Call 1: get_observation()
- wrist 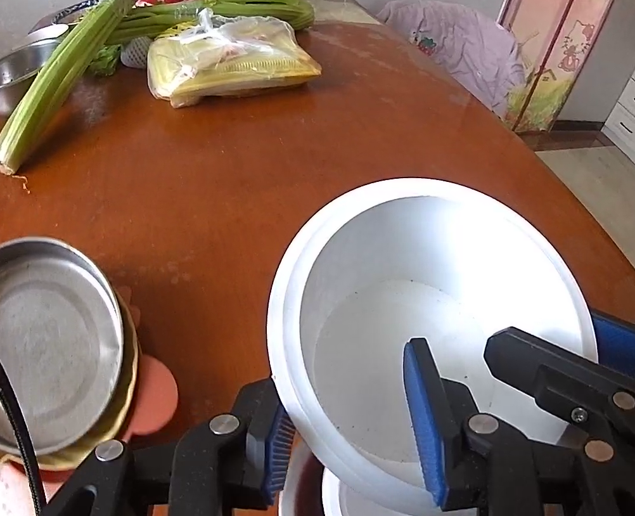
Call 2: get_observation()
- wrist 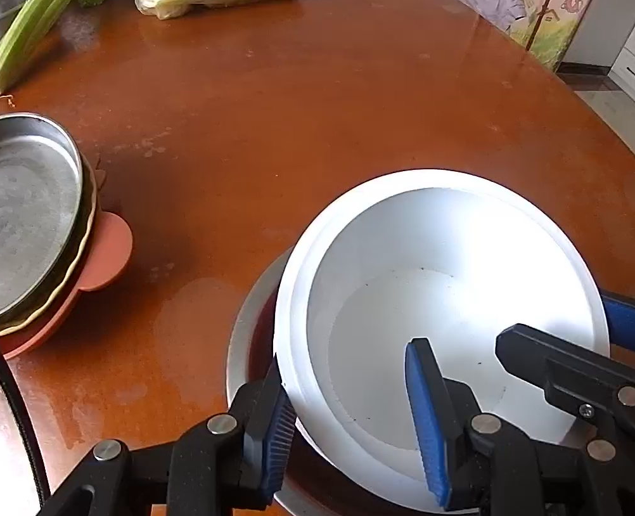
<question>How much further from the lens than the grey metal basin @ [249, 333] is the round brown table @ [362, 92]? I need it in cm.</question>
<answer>16.8</answer>
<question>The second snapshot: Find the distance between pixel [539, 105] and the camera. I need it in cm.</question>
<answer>34.2</answer>
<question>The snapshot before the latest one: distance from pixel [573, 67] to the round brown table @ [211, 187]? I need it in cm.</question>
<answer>233.0</answer>
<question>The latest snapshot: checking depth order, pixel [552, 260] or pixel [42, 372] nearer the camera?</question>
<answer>pixel [552, 260]</answer>
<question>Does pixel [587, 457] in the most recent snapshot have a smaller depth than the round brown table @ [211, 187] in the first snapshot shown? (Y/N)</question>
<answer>Y</answer>
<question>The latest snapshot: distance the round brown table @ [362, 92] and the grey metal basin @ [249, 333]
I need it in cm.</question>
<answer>24.8</answer>
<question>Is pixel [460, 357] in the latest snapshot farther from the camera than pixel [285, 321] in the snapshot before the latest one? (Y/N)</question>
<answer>Y</answer>
